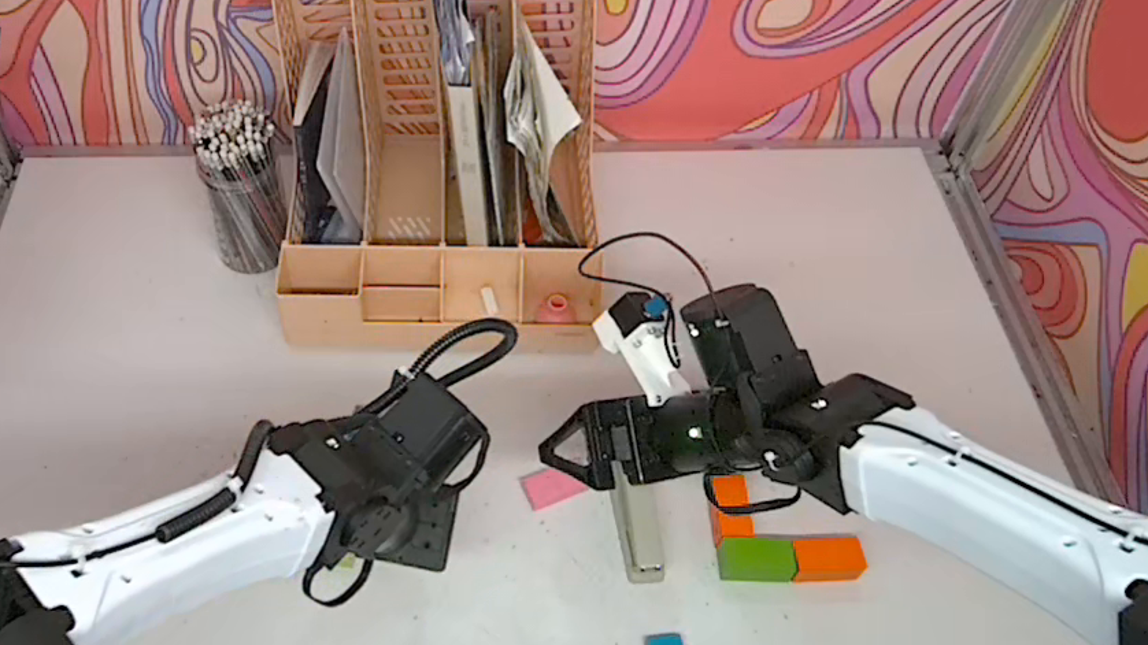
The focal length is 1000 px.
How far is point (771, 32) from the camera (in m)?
1.15
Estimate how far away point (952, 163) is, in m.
1.26
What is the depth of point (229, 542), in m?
0.53
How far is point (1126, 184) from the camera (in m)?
0.98
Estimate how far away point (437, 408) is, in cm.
67.4
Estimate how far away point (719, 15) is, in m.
1.14
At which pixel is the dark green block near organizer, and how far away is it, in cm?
(754, 559), 91.3 cm
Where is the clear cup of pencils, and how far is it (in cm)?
(241, 156), 97.7 cm
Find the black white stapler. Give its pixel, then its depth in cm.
(640, 515), 89.8 cm
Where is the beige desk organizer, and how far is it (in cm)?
(447, 111), 88.0 cm
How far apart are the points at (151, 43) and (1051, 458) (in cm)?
104.1
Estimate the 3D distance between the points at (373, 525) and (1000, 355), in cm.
77.3
